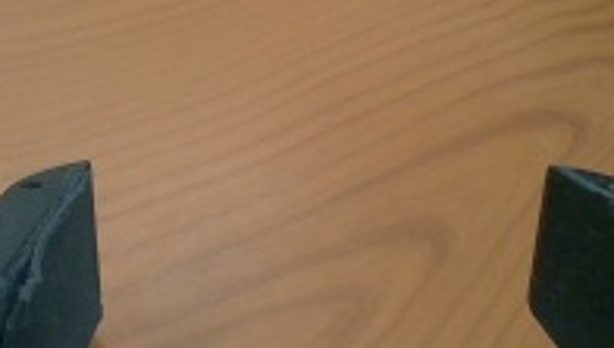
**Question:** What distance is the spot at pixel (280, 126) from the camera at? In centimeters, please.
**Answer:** I'd estimate 19.8 centimeters.

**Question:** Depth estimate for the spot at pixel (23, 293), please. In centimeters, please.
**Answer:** Roughly 7.0 centimeters.

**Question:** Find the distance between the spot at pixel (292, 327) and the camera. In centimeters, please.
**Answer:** 16.2 centimeters from the camera.

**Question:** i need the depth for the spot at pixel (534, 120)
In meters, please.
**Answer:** 0.256 meters from the camera.

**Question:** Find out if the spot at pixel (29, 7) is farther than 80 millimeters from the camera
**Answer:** yes

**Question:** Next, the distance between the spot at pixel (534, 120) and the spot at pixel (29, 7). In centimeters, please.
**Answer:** Around 17.6 centimeters, point to point.

